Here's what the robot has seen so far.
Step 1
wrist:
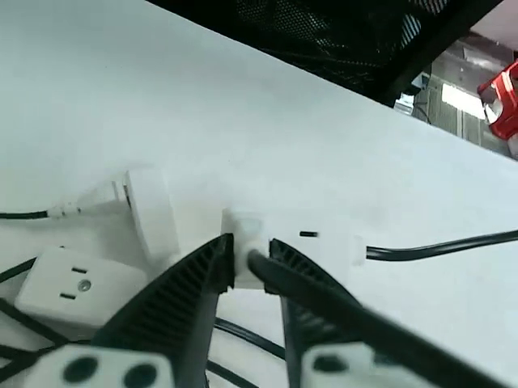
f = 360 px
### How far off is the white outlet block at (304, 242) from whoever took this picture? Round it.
23 cm

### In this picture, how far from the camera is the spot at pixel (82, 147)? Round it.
22 cm

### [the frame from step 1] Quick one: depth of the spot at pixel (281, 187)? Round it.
25 cm

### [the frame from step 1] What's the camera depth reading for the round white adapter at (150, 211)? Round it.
19 cm

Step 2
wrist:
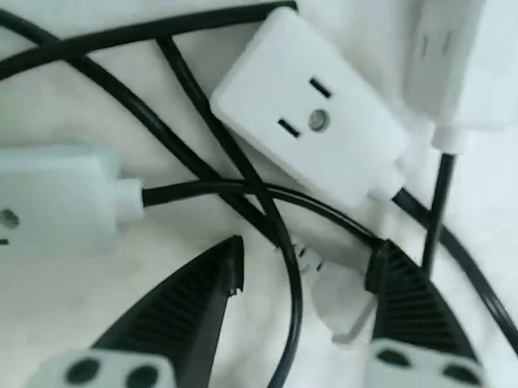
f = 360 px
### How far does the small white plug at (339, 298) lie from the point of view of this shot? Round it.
12 cm

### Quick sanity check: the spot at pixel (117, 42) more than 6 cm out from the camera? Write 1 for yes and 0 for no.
1

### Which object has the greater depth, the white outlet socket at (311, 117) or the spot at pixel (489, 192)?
The spot at pixel (489, 192)

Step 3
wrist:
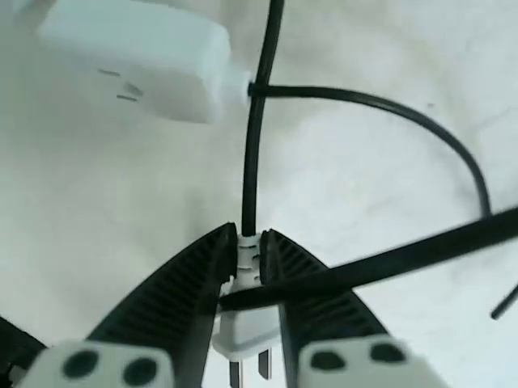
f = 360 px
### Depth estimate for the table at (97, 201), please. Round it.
16 cm

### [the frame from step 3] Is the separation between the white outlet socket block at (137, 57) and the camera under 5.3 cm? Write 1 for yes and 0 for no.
0

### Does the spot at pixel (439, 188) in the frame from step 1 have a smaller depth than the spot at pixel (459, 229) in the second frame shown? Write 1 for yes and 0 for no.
0

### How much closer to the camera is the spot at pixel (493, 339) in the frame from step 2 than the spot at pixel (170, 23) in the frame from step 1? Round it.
16 cm

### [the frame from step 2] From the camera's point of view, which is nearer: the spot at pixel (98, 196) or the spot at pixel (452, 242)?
The spot at pixel (98, 196)

